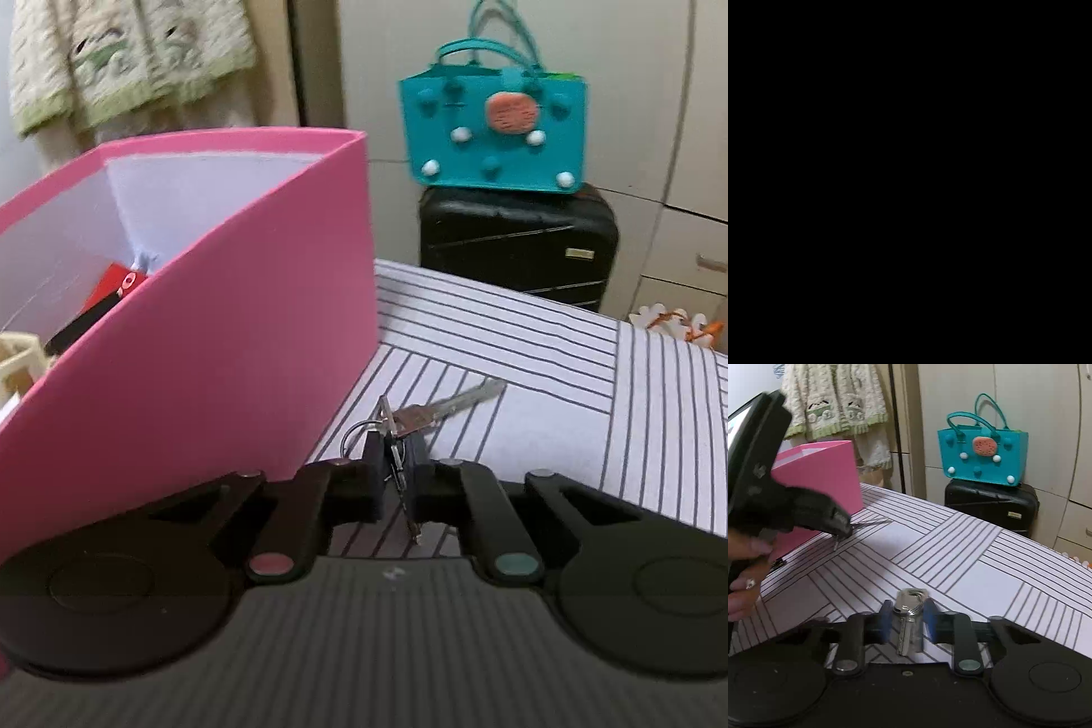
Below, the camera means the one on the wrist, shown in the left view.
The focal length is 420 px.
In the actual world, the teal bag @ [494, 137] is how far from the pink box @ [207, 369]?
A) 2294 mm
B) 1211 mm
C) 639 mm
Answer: C) 639 mm
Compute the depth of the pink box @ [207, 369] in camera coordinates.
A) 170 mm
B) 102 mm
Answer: B) 102 mm
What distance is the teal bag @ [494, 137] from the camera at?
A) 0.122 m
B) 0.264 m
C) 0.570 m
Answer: C) 0.570 m
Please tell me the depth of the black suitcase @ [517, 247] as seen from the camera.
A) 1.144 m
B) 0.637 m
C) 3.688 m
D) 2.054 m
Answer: B) 0.637 m
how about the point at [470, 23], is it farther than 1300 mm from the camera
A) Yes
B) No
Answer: B) No
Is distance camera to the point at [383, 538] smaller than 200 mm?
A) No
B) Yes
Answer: B) Yes
